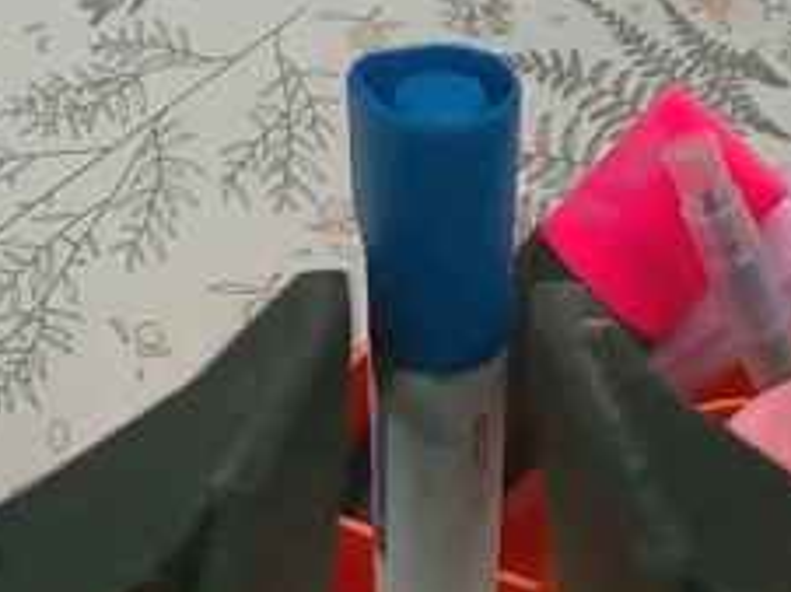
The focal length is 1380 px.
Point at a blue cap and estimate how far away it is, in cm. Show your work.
Pixel: (428, 106)
Edge pixels: (434, 47), (434, 373)
Size in the image = 373 - 47 = 326 px
Real size ≈ 3.3 cm
Distance from the camera = focal length * real size / size in the image = 1380 * 3.3 / 326 = 14.0 cm
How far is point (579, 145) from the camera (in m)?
0.37
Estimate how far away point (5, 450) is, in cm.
29.0
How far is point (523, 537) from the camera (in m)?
0.23
